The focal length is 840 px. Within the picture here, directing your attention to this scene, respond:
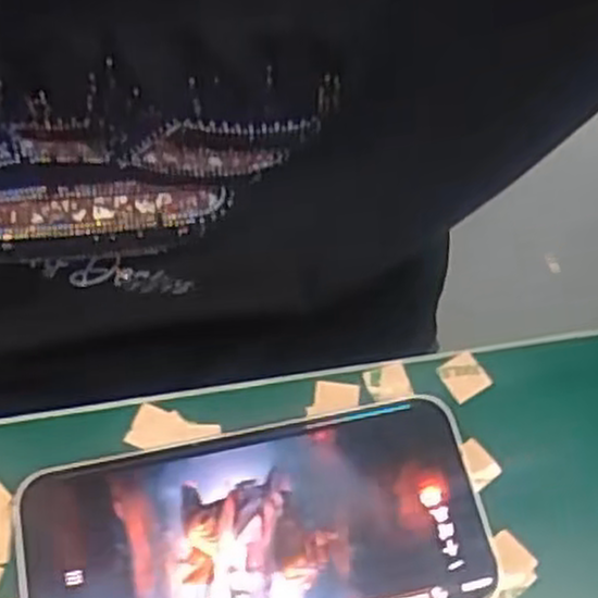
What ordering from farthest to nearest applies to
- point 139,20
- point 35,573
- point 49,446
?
point 49,446
point 35,573
point 139,20

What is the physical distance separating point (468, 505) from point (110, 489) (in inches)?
4.53

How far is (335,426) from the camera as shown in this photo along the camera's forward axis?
280 mm

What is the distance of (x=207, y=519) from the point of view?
0.864 ft

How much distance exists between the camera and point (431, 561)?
0.26m

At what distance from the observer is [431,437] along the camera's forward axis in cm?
28.1

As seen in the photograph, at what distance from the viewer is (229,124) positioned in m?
0.25

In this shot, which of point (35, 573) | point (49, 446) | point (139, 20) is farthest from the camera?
point (49, 446)

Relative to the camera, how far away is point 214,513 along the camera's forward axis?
26.5 centimetres

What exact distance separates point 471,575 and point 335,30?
16.7cm

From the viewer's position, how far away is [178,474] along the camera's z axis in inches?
10.56

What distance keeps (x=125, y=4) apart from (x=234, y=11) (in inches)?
1.05

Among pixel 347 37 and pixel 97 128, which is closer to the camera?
pixel 347 37

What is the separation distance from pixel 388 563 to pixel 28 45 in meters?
0.18

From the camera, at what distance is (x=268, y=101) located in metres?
0.23

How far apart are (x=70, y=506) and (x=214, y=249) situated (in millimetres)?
106

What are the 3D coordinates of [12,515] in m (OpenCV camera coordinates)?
(-0.091, 0.069, 0.263)

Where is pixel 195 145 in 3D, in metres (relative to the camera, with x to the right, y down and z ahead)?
(-0.032, -0.048, 0.262)

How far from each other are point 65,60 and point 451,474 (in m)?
0.17

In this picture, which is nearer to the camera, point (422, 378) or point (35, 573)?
point (35, 573)

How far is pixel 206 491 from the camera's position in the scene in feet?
0.88

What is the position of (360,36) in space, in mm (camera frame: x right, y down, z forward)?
(16, -67, 217)

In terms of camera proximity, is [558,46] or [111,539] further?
[111,539]
